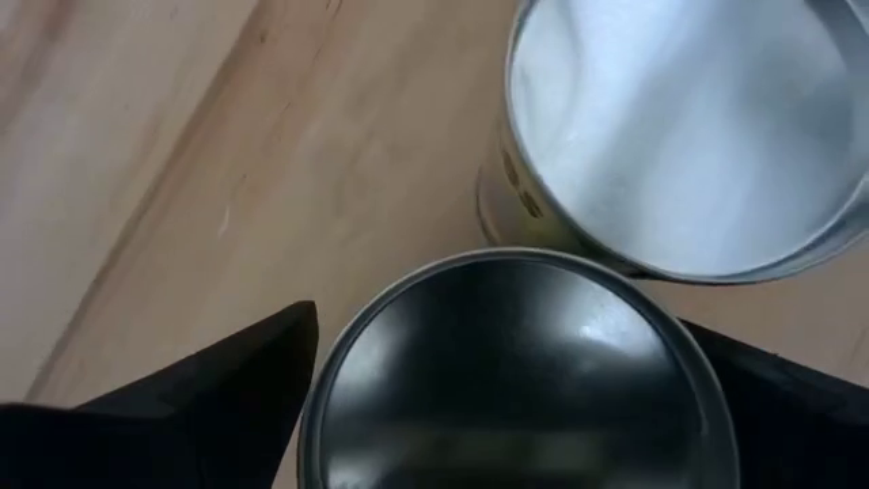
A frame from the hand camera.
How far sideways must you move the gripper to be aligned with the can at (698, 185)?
right by 3.9 cm
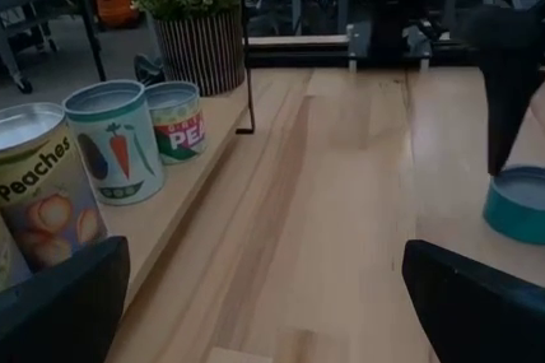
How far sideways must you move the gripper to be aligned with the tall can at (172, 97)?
left by 7.4 cm
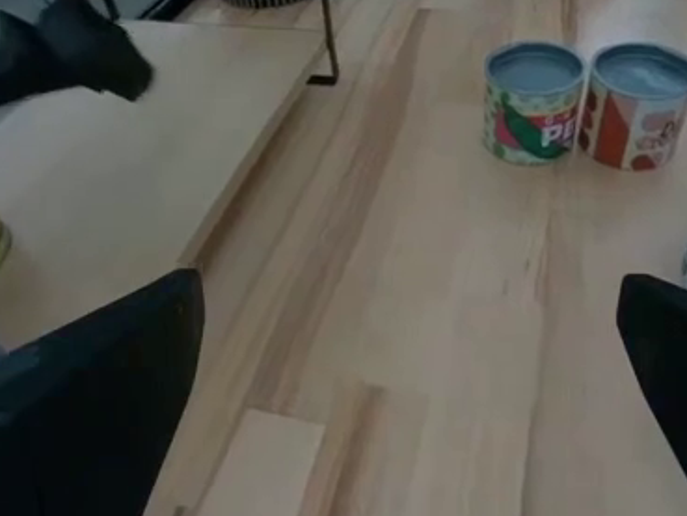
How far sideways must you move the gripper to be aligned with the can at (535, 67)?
right by 9.7 cm
